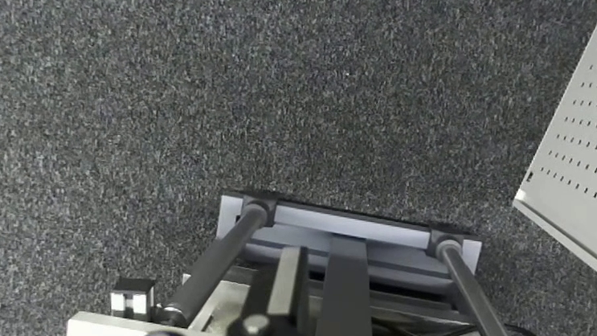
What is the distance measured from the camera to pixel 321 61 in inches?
50.09

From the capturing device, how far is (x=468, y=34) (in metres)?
1.229

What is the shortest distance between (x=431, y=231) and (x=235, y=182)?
0.479 m

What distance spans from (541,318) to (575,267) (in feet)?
0.509

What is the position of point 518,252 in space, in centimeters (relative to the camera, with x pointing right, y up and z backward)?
(54.1, -20.8, -129.7)

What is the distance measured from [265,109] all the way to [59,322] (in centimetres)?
76.2

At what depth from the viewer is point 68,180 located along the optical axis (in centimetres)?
137.7

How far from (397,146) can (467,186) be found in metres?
0.194

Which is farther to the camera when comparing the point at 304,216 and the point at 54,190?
the point at 54,190

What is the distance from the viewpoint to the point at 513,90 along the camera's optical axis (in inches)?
48.75

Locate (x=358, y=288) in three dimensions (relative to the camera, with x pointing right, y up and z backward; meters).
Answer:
(0.106, -0.208, -0.937)

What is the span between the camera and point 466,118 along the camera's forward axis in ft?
4.131

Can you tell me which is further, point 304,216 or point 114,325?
point 304,216

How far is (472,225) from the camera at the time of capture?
1.298 m

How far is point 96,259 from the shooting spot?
55.21 inches

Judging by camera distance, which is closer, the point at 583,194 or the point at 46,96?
the point at 583,194

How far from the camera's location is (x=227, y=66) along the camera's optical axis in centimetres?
129.5

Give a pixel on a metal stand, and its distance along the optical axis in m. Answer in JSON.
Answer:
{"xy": [343, 288], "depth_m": 0.929}
